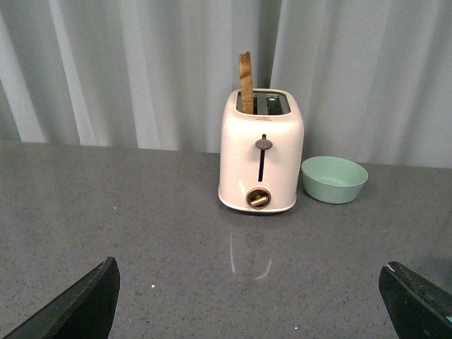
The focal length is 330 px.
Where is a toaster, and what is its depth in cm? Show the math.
Pixel: (262, 143)
Edge pixels: (221, 148), (301, 152)
Span in pixels = sqrt((301 - 221)**2 + (152 - 148)**2) = 80 px
Real span ~ 12.3 cm
Distance from the camera = focal length * real span / span in pixels = 330 * 12.3 / 80 = 50.7 cm
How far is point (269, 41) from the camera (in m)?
0.643
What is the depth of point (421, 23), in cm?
59.9
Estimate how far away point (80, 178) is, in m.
0.672
